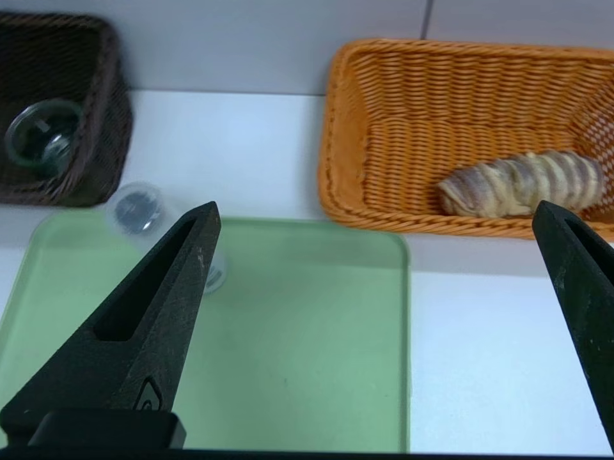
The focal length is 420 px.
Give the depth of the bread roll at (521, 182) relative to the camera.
14.1 in
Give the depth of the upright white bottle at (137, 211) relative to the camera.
11.1 in
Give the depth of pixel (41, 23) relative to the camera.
16.4 in
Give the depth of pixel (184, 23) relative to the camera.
16.4 in
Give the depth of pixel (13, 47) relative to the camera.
17.4 in
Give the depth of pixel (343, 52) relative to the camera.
15.8 in
